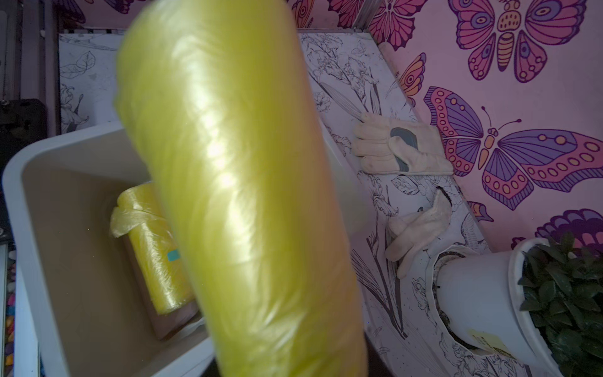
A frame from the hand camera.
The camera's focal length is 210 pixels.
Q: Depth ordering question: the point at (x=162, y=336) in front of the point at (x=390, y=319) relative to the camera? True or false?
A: true
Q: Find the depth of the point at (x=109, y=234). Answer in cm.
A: about 25.3 cm
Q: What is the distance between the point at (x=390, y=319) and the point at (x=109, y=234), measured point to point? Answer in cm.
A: about 41.8 cm
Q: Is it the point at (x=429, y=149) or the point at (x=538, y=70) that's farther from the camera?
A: the point at (x=429, y=149)
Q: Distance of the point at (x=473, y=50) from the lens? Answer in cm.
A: about 43.6 cm
